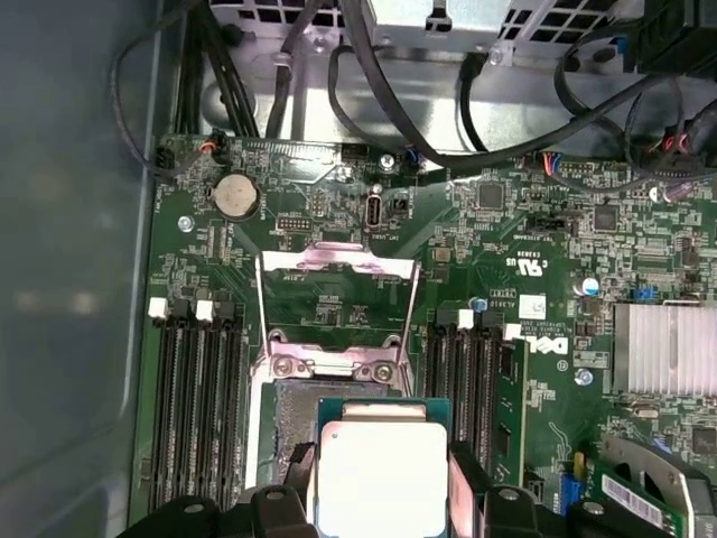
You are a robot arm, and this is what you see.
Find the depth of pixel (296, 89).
Roughly 235 millimeters.
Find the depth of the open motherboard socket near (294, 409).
Roughly 206 millimeters.
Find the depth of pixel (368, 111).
Roughly 234 millimeters.
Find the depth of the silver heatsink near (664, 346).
Roughly 205 millimeters.
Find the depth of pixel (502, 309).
Roughly 216 millimeters.
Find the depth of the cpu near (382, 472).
Roughly 147 millimeters.
